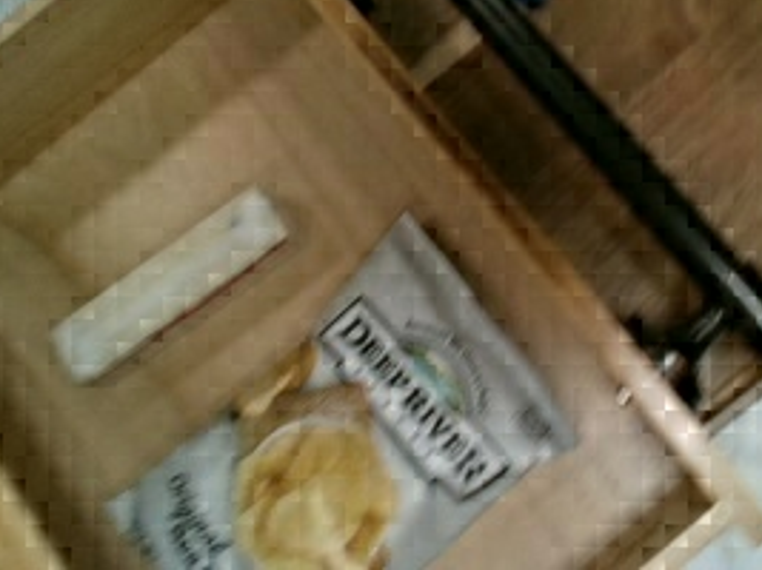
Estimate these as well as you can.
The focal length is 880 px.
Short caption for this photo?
Items in an open wooden drawer

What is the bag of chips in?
A wooden drawer

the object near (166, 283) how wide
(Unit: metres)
Probably around 0.029 m.

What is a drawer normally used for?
It is used for storing things.

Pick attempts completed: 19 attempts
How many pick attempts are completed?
19 attempts

